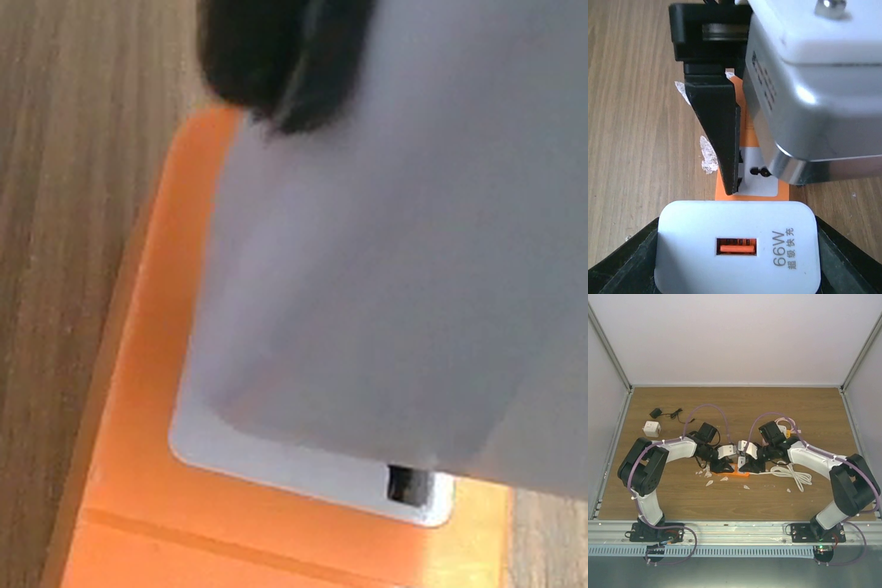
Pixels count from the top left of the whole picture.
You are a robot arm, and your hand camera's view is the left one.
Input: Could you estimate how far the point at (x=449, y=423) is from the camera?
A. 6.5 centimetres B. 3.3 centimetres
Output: A
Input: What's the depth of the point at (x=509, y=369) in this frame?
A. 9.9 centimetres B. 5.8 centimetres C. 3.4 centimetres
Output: B
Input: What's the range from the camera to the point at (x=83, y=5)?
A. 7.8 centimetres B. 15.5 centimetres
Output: B
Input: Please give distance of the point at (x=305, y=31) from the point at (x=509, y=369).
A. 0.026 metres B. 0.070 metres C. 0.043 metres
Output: A
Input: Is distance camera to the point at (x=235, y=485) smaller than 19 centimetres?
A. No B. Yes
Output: B
